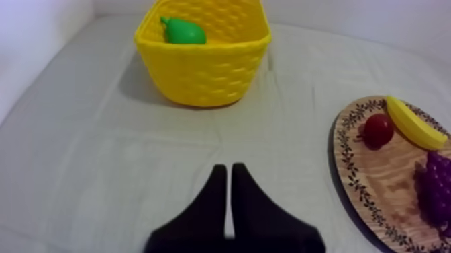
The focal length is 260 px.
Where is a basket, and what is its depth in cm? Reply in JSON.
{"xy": [204, 70], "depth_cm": 34.1}
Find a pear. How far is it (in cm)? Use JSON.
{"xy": [183, 31], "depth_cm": 44.1}
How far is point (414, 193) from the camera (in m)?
0.295
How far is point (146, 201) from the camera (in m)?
0.297
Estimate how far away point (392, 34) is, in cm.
58.5
